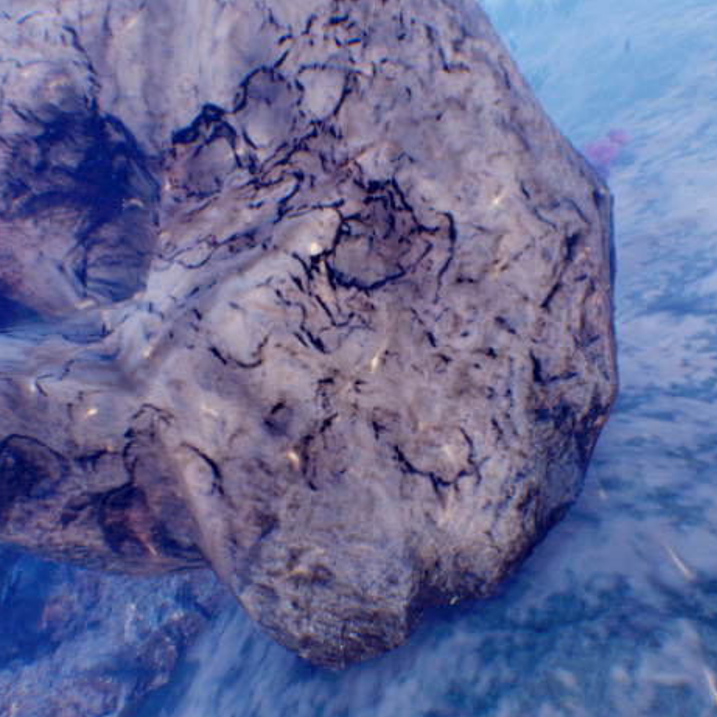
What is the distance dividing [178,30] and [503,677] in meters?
5.29

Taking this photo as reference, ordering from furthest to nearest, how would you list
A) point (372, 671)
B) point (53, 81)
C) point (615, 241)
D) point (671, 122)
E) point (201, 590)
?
point (671, 122) → point (615, 241) → point (201, 590) → point (53, 81) → point (372, 671)

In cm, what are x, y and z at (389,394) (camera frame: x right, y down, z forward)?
(23, 27, 365)

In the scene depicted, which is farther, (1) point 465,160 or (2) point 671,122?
(2) point 671,122

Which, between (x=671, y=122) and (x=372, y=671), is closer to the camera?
(x=372, y=671)

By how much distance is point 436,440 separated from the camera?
355cm

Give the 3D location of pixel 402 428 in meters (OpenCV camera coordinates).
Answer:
(0.32, 0.52, 3.63)

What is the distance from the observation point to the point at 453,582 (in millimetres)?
3642

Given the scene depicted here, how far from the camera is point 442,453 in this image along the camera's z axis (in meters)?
3.52

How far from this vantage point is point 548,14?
20.7 metres

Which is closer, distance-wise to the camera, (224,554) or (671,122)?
(224,554)

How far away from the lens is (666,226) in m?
8.44

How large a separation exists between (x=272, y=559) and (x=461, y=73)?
3.74m

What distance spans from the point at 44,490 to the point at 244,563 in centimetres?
178

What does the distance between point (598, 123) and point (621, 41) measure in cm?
493

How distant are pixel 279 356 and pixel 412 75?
221 centimetres

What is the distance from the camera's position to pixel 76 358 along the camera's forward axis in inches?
155

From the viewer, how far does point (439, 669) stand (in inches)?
132

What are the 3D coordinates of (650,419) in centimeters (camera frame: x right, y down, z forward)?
(301, 64, 508)

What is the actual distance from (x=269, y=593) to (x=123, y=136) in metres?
3.93

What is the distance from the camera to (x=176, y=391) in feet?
11.5

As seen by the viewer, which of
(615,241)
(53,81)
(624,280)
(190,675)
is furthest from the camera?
(615,241)

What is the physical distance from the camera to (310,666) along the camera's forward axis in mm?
3831
